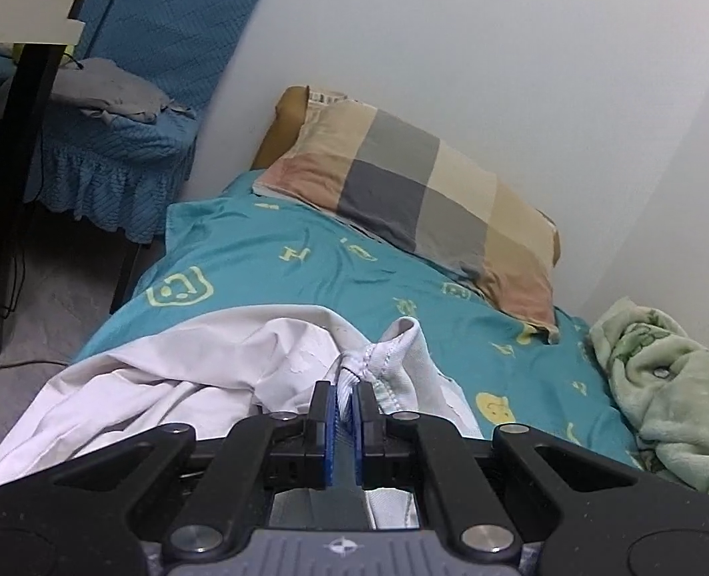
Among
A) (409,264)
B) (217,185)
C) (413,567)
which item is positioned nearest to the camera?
(413,567)

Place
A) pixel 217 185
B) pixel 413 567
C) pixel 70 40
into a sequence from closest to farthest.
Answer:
pixel 413 567 < pixel 70 40 < pixel 217 185

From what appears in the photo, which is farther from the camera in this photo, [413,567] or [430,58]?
[430,58]

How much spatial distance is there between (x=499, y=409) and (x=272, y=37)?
41.62 inches

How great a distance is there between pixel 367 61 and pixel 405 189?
390 millimetres

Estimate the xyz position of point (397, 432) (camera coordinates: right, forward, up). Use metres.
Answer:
(0.010, 0.109, -0.032)

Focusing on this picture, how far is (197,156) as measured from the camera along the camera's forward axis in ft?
4.330

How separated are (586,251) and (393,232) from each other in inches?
30.83

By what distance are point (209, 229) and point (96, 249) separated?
69.8 centimetres

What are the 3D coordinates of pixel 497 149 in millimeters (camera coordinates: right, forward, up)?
(395, 1301, 378)

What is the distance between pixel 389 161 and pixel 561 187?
0.585m

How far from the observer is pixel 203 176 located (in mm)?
1342

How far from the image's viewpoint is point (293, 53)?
1192 millimetres

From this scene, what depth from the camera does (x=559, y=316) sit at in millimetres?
1238

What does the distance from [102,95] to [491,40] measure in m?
0.967

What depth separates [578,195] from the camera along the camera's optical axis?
4.500 feet

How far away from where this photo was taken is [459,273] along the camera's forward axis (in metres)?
1.059

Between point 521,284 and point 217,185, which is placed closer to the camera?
point 521,284

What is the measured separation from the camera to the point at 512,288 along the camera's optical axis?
3.636 ft

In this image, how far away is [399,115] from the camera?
49.51 inches

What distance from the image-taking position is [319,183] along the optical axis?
40.51 inches

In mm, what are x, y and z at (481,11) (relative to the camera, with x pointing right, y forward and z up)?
(340, 1140, 726)

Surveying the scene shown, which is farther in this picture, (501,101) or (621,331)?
(501,101)
